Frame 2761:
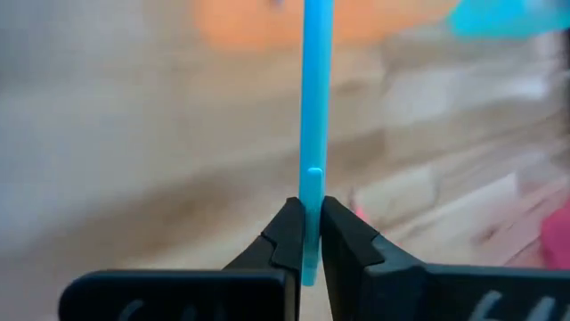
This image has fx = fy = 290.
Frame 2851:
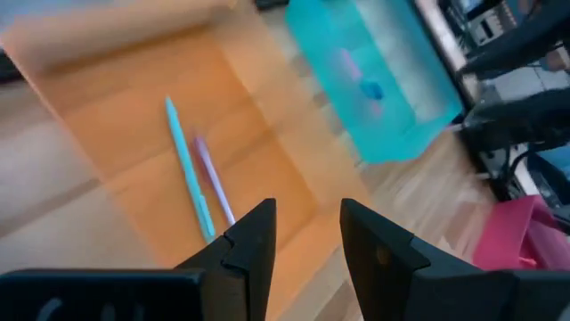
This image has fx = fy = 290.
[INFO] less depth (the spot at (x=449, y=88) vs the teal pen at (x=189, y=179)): The teal pen at (x=189, y=179).
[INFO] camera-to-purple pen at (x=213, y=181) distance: 0.272 m.
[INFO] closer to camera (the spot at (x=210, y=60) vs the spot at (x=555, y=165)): The spot at (x=210, y=60).
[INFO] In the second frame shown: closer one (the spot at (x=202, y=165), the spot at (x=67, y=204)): The spot at (x=67, y=204).
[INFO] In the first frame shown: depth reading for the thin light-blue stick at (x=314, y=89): 0.091 m.
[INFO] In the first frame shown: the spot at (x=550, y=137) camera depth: 0.392 m.
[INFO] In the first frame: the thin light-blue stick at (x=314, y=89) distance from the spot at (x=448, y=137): 0.258 m.
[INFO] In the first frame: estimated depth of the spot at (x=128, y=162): 0.167 m.
